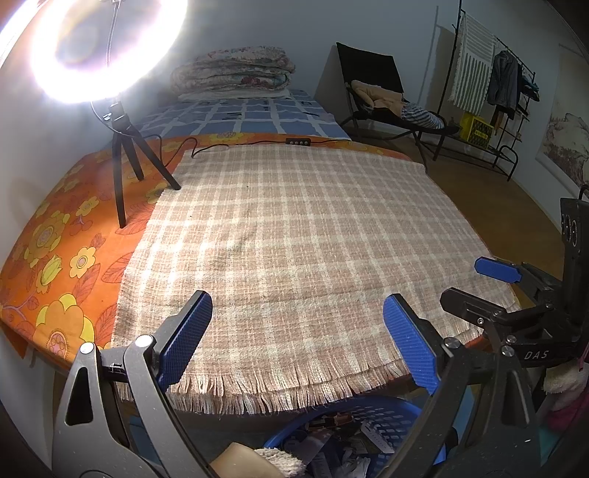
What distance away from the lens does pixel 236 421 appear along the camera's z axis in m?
0.160

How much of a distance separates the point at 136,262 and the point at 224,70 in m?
1.240

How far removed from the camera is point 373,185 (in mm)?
471

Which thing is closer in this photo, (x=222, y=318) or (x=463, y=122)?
(x=222, y=318)

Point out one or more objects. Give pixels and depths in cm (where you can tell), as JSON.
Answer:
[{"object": "blue basket", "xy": [386, 415], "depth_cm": 23.5}, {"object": "lit ring light", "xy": [107, 47]}, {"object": "fringed plaid cloth", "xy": [295, 239], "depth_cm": 32.4}]

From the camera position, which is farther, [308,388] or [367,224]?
[367,224]

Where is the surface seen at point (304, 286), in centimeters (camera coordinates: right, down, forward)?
(1.2, 6.5, 26.7)

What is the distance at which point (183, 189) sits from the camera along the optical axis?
0.382 metres

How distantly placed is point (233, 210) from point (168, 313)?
192mm

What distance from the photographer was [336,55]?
1402mm

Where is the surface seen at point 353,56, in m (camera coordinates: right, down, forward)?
(0.457, -1.377, 1.333)

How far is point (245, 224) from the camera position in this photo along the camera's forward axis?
33.3 cm

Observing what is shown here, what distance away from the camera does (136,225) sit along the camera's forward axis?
316mm

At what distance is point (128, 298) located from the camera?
0.213 metres

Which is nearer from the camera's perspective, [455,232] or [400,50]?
[455,232]

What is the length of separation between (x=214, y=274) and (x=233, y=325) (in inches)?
2.80

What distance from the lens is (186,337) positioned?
7.8 cm

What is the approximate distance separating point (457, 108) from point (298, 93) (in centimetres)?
150.7
